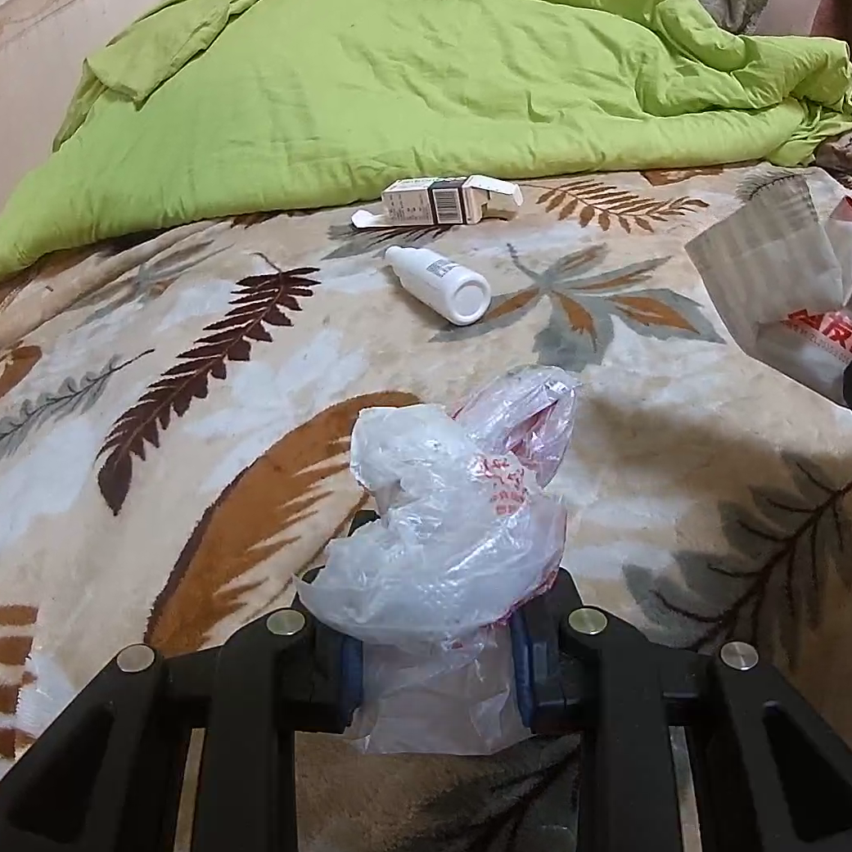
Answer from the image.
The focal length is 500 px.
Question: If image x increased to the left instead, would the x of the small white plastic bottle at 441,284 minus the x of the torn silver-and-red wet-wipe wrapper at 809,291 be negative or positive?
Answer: positive

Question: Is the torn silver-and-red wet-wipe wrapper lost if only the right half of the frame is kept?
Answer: no

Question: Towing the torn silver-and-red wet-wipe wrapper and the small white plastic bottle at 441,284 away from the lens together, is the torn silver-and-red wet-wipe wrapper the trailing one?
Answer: yes

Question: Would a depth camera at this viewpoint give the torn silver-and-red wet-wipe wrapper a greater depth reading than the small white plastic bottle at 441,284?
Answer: no

